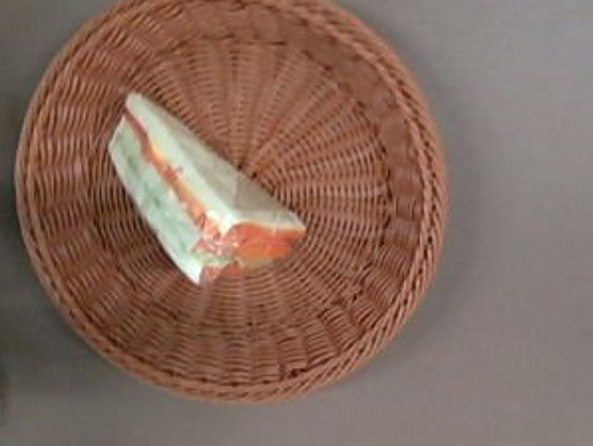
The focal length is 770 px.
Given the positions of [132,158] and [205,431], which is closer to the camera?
[132,158]

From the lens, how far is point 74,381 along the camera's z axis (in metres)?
0.629

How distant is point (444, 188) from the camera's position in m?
0.512

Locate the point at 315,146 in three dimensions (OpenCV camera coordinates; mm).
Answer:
(14, -53, 551)

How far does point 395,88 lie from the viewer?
499 mm

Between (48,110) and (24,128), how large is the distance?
0.064 feet

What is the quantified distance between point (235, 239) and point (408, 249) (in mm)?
135

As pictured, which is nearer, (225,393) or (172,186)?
(172,186)

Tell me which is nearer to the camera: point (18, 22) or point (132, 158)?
point (132, 158)

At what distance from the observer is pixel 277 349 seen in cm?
57.8

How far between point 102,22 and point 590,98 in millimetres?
338

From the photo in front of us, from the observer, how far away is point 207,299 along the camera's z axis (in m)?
0.590

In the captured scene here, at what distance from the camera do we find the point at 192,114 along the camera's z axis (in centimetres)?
55.4

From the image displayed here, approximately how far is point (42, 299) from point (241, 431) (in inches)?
7.46

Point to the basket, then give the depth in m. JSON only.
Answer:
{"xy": [361, 164], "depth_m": 0.556}

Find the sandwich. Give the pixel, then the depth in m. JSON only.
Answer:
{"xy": [196, 188], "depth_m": 0.475}

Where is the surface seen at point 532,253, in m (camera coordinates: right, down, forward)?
(0.179, 0.024, 0.575)

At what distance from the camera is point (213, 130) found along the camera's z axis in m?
0.554

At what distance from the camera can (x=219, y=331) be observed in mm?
592
